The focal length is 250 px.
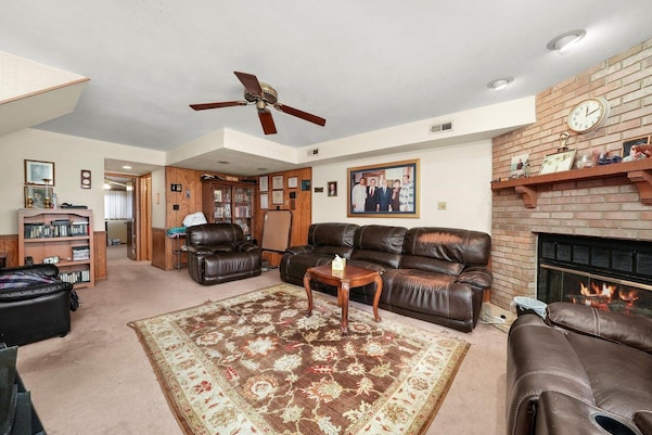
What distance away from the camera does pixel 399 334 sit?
7.76 ft

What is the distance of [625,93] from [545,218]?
3.82 ft

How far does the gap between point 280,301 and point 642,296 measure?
3.36m

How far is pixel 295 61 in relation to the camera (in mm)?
2018

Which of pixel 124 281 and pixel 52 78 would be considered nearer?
pixel 52 78

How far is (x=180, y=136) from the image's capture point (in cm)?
397

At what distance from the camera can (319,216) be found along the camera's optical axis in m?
5.07

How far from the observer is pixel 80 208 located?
3.82m

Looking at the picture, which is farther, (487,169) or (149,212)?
(149,212)

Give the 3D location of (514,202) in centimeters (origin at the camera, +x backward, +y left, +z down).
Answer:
(-289, -217, -17)

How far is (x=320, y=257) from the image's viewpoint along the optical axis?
3814mm

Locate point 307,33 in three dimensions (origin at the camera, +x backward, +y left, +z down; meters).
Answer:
(-1.71, 0.12, -1.24)

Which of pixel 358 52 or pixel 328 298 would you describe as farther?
pixel 328 298

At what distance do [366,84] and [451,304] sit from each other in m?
2.28

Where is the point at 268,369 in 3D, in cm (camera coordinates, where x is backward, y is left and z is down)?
(-184, 42, 111)

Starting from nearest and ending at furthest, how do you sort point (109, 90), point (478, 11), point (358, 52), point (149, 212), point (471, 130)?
point (478, 11)
point (358, 52)
point (109, 90)
point (471, 130)
point (149, 212)

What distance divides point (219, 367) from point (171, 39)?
2.37 m

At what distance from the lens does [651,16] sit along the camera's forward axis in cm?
160

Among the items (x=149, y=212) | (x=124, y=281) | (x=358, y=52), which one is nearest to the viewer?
(x=358, y=52)

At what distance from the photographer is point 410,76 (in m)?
2.26

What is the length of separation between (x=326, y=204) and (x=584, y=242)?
11.8ft

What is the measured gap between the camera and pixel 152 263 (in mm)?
5508

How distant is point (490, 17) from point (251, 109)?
2.34 metres
